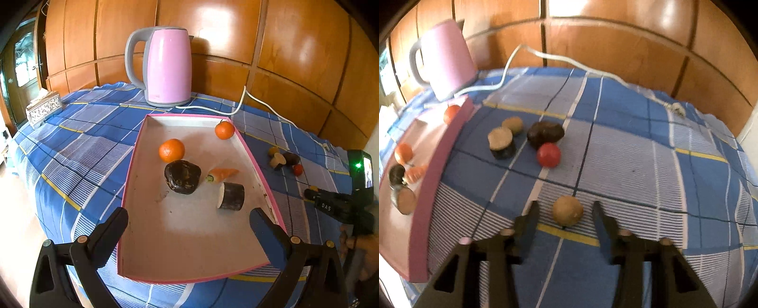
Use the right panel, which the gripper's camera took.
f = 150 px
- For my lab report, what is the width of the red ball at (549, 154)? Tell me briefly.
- Something like 2.5cm.
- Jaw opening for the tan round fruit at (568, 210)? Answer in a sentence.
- It's about 2.6cm across.
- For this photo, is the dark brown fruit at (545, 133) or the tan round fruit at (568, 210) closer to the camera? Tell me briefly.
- The tan round fruit, I think.
